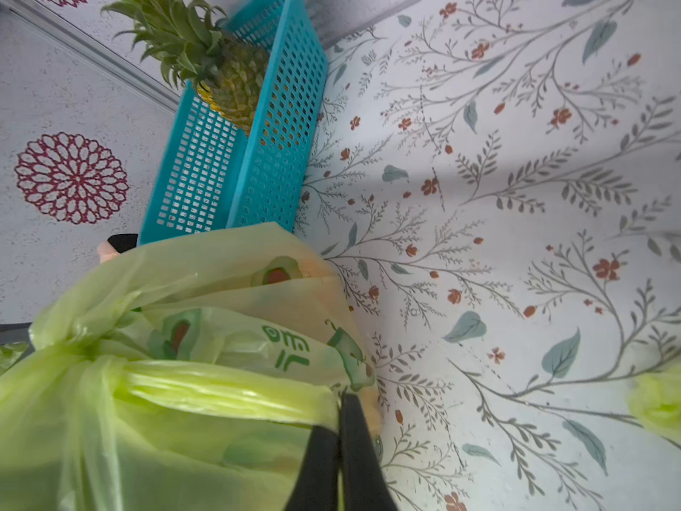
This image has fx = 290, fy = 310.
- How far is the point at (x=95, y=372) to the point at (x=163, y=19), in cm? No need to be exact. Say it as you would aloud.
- Thirty-six centimetres
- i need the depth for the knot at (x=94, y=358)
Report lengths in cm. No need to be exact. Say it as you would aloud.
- Twelve centimetres
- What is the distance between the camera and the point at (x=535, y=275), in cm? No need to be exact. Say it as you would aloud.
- Twenty-one centimetres
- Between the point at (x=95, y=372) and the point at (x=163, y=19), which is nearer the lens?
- The point at (x=95, y=372)
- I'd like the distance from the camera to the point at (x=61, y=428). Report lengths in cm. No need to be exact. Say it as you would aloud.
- Eleven centimetres
